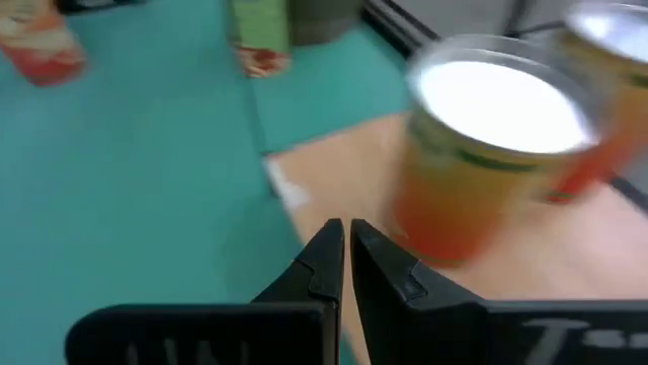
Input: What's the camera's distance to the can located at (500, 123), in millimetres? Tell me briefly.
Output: Relative to the camera, the can located at (500, 123) sits at a depth of 123 mm.
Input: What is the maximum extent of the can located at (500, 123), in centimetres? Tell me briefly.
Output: The actual length of the can located at (500, 123) is close to 10.1 cm.
